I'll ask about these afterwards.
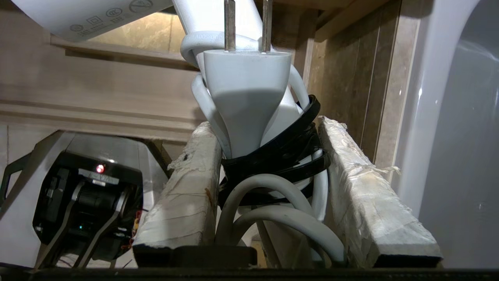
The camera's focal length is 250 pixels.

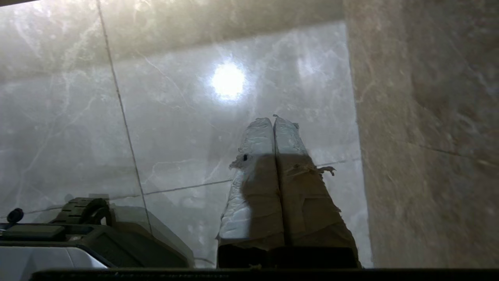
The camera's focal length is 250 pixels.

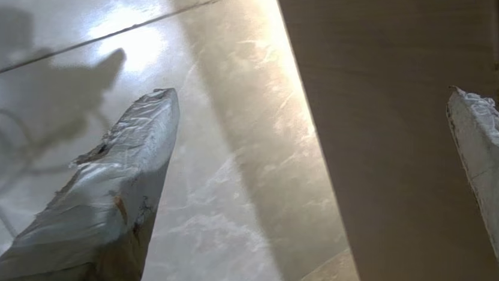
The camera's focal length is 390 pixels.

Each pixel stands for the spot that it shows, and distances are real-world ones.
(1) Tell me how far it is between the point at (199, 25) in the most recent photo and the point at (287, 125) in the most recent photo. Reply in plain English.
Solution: 9.3 inches or so.
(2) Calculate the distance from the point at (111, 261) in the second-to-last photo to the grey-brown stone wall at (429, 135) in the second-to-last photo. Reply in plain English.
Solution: About 21.7 inches.
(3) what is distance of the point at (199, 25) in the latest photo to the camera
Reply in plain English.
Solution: That's 24.1 inches.
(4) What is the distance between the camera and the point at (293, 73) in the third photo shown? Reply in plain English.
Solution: 27.4 inches.
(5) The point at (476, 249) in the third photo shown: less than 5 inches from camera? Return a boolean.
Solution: false
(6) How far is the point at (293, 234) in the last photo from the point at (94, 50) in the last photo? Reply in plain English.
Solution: It comes to 19.3 inches.
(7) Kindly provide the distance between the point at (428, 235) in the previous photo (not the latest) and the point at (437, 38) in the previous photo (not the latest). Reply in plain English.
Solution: They're about 12.3 inches apart.
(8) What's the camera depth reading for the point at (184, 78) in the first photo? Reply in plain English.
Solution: 30.7 inches or so.
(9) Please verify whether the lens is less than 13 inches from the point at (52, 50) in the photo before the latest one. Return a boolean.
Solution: false
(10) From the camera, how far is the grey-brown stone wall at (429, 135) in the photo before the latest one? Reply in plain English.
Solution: I'd say 14.8 inches.
